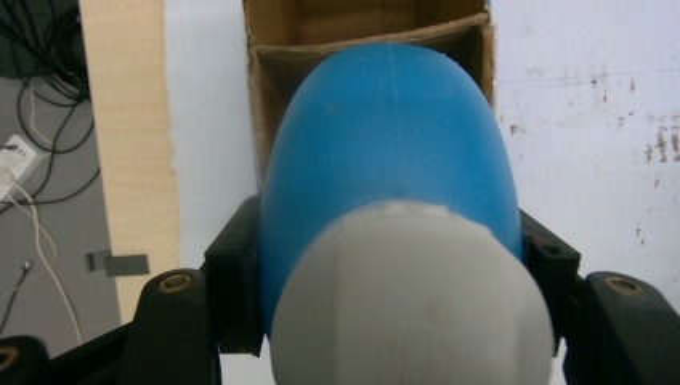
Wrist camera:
Query: Estimate how far from the lens the bottle @ [385, 161] is. Not visible? Then just say "None".
Result: 69mm.
Query: What's the camera's distance to point [335, 154]?
Result: 71mm.
